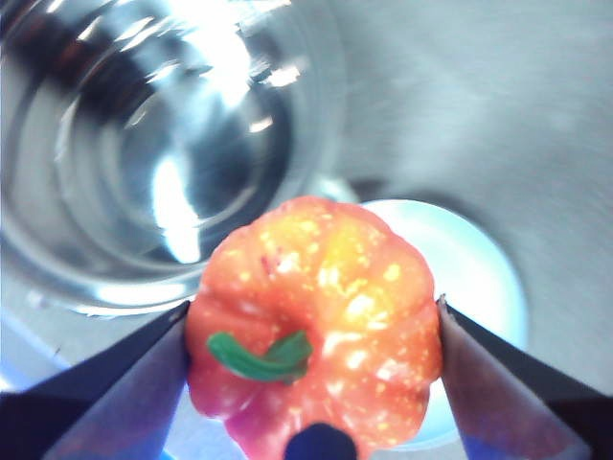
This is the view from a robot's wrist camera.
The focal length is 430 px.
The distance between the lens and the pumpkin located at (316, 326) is 110 mm.
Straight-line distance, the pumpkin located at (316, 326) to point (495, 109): 339 mm.
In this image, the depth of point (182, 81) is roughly 362 mm.
